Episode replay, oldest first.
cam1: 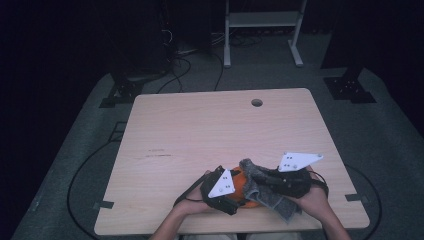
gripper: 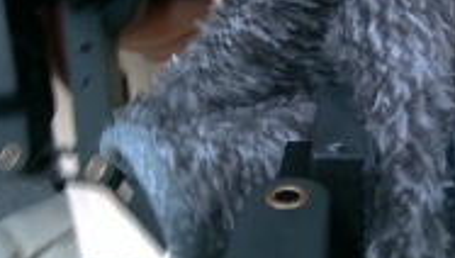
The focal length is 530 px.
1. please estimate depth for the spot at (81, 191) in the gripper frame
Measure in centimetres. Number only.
27.8
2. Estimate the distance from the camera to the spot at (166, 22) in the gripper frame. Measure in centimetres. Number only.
19.4
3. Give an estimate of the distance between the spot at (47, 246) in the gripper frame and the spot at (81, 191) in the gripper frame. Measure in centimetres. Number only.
10.8
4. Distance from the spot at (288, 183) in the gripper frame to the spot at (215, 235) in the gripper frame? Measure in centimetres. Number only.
2.2
